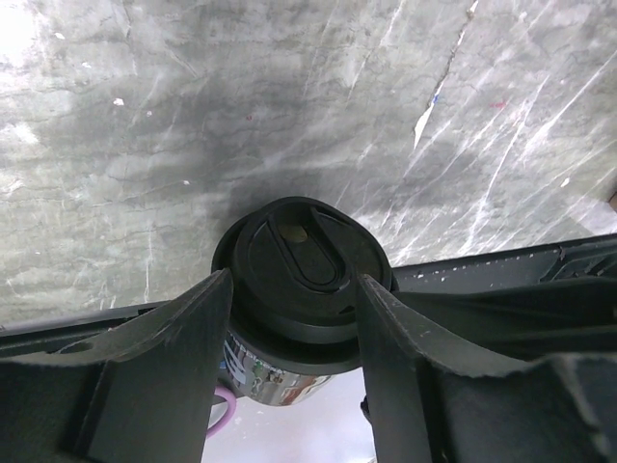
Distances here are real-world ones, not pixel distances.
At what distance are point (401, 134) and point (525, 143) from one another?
4.21 inches

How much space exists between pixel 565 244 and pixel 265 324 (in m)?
0.369

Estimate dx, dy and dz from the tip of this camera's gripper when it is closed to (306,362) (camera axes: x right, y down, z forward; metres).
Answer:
(0.005, 0.035, 0.006)

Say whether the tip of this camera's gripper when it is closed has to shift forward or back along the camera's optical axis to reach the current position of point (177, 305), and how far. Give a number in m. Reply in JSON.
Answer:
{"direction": "back", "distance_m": 0.045}

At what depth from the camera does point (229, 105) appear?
0.518 ft

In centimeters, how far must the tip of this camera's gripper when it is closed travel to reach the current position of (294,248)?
3.2

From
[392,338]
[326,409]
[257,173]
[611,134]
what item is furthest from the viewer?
[326,409]

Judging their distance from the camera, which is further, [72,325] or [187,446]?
[72,325]

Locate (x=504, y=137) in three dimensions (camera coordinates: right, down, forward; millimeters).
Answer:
(126, -62, 239)

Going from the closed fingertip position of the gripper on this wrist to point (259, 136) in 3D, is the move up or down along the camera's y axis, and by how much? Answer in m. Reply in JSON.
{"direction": "up", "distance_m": 0.062}

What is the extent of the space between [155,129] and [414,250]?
0.659 feet

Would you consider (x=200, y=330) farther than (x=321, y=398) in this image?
No

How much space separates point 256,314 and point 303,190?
7.6 centimetres

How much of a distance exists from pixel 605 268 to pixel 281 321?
1.495 ft

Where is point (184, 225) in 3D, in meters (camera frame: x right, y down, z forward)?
(-0.061, -0.004, 0.189)

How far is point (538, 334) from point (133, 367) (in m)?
0.110

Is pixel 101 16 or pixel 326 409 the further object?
pixel 326 409

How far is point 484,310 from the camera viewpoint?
0.416 feet

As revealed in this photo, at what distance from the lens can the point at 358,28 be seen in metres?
0.157

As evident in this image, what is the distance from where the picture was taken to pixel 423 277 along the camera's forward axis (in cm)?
31.5

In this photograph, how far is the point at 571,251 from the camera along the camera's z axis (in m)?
0.398

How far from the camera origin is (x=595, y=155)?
296 mm

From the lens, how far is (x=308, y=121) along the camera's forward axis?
177 millimetres

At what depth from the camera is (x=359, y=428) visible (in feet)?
1.703

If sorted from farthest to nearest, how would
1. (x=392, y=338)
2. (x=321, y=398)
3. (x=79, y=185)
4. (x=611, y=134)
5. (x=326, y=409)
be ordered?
(x=326, y=409) → (x=321, y=398) → (x=611, y=134) → (x=79, y=185) → (x=392, y=338)

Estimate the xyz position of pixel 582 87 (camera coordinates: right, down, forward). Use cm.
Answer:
(17.5, -9.3, 23.6)

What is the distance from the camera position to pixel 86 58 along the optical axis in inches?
5.02
